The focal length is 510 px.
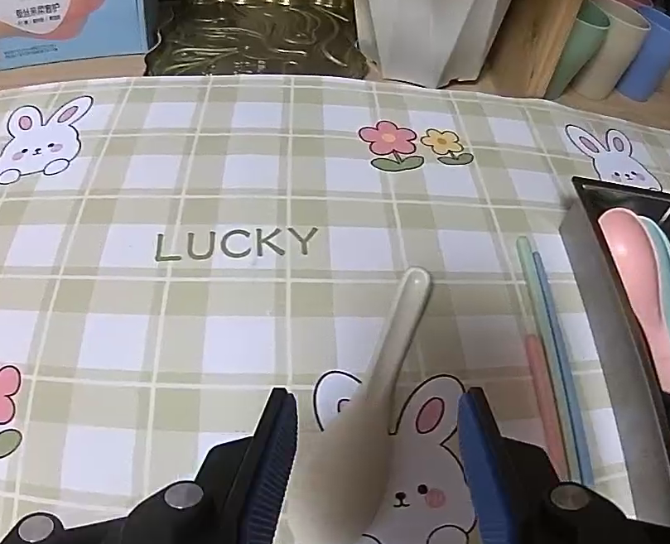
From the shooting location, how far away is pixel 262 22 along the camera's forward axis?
0.500m

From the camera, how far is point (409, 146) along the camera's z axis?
13.92 inches

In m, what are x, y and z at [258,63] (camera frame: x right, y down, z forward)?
(-0.074, -0.195, 0.448)

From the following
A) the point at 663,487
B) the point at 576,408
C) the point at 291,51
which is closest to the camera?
the point at 663,487

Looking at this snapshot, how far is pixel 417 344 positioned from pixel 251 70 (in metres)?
0.309

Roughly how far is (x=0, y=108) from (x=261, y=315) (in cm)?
30.5

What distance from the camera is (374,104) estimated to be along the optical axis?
0.381 m

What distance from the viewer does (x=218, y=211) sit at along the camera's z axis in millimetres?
299

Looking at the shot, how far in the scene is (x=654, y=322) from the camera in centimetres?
25.5

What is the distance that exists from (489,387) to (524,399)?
0.020 m

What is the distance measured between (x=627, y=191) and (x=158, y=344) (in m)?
0.297

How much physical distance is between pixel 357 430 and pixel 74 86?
0.352 meters

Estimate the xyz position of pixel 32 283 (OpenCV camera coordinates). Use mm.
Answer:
(-173, 7, 254)

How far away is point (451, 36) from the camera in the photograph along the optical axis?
386mm

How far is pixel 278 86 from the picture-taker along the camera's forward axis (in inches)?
15.02

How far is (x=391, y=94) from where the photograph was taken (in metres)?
0.391

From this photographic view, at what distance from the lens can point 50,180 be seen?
0.990ft

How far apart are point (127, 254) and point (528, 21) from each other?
0.377 meters

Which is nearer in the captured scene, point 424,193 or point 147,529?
point 147,529

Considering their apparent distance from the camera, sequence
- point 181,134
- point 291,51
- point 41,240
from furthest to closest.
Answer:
point 291,51 → point 181,134 → point 41,240

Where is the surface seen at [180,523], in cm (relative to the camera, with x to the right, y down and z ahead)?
(-2.4, 3.7, 6.7)

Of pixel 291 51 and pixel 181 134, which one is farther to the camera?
pixel 291 51

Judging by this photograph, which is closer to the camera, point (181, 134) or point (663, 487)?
point (663, 487)
